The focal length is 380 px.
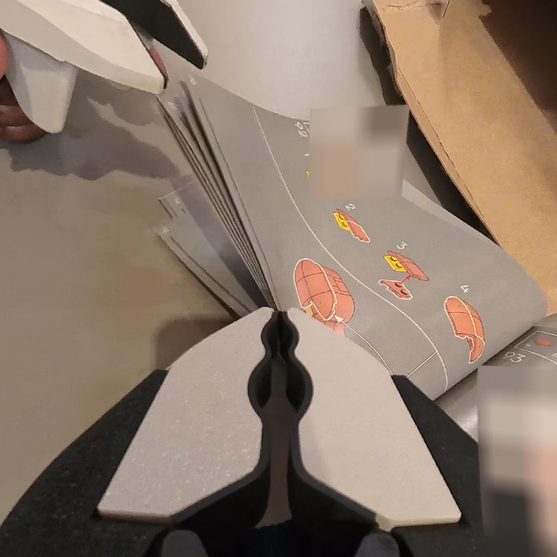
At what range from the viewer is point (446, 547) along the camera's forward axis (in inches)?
2.12

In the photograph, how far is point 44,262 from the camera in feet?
0.690

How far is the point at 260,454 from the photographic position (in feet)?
0.229

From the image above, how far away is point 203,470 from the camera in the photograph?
6.6 centimetres

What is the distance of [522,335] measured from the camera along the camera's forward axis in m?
0.190

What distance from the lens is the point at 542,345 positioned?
0.183 m

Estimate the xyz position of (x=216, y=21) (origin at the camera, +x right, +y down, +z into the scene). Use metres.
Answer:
(-0.043, -0.174, 0.302)

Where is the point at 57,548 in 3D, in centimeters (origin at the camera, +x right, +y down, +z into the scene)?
(-3.4, 4.2, 5.3)

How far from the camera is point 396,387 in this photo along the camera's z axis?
0.291 ft

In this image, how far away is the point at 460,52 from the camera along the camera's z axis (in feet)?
0.990

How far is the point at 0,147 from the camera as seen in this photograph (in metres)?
0.243

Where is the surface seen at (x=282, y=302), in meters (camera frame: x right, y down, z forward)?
(0.002, 0.012, 0.149)
